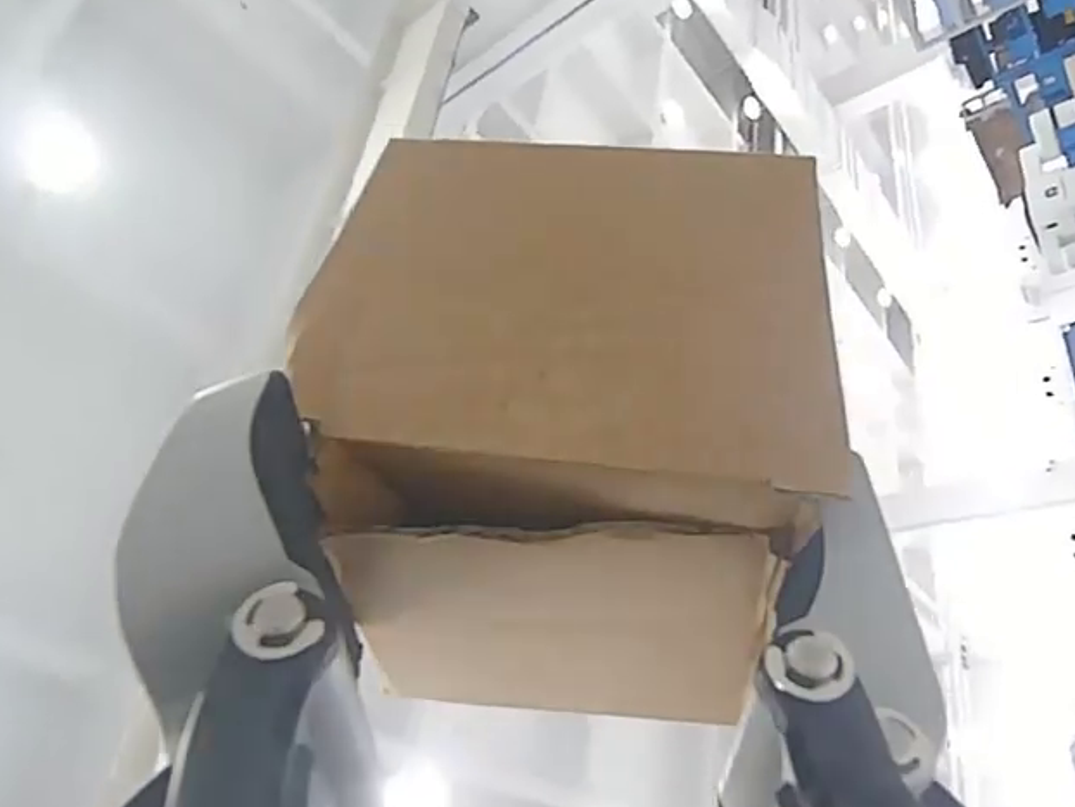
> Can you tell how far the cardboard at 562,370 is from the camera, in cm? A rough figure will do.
Roughly 12 centimeters.
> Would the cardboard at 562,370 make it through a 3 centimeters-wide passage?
Nope.
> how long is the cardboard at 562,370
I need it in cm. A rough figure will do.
Roughly 10 centimeters.
